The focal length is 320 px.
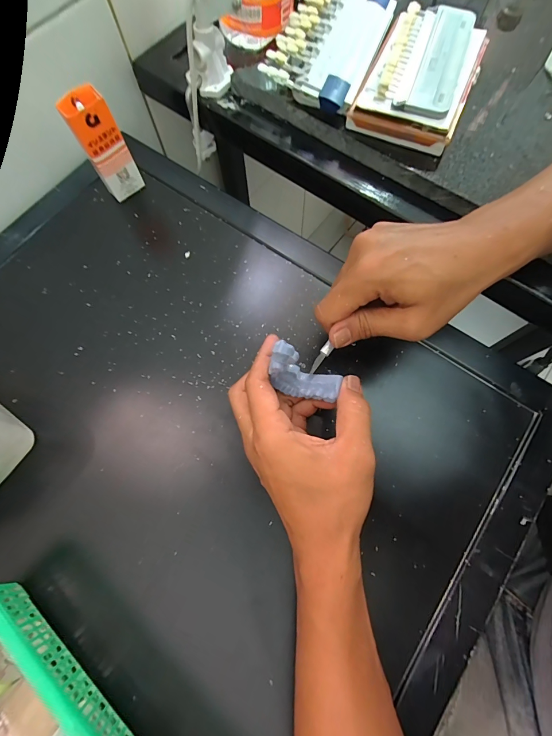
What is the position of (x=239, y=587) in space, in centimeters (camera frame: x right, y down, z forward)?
(-3.3, 19.5, 28.9)

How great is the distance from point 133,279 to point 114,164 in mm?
121

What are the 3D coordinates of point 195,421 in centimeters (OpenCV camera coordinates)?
(-7.5, 5.0, 30.2)

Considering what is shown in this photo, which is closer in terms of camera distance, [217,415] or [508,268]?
[508,268]

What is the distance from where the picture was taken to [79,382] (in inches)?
12.38

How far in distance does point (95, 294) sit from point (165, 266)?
0.259ft

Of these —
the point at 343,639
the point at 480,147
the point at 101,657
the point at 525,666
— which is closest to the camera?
the point at 343,639

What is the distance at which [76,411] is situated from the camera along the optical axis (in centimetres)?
30.7

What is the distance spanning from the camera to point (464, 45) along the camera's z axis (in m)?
0.307

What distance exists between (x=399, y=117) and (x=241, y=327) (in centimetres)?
23.6

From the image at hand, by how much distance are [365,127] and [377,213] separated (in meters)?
0.077

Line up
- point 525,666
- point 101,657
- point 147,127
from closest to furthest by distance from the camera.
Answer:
1. point 101,657
2. point 525,666
3. point 147,127

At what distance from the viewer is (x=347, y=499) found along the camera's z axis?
209 millimetres

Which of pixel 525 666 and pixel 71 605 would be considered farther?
pixel 525 666

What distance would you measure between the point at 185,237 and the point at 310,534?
0.320 meters

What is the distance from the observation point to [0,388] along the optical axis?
31.3 cm

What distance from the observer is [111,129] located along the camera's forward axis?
31.4cm

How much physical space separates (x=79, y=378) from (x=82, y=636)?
216 mm

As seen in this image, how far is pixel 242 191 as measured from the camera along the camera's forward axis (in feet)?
2.046

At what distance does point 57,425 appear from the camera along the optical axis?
1.003 feet

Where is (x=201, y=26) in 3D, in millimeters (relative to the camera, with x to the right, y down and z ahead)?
(-72, -330, 312)

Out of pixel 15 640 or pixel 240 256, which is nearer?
pixel 15 640

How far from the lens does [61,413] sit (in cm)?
30.8
